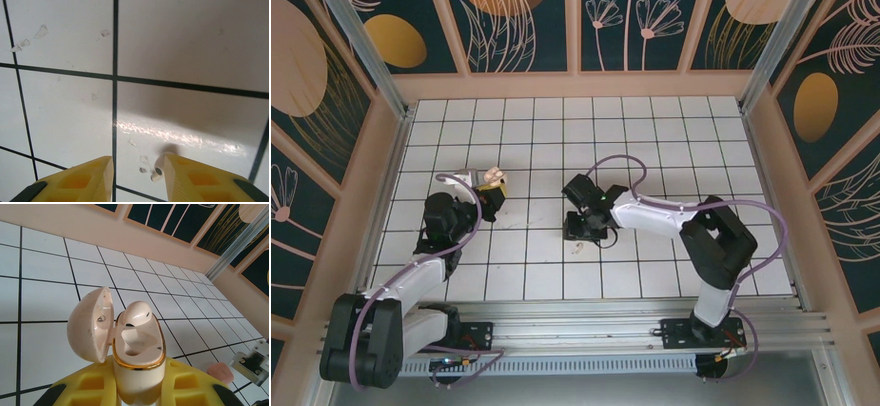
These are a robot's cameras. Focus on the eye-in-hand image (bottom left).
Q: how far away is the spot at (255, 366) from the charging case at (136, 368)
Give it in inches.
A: 8.5 inches
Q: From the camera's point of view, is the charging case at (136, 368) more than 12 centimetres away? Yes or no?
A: no
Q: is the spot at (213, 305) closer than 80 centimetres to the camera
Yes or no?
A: yes
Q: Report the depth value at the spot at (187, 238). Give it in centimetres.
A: 65.3 centimetres
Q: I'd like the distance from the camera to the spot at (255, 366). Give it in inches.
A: 8.0 inches
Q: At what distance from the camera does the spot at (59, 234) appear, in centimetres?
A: 45.8 centimetres
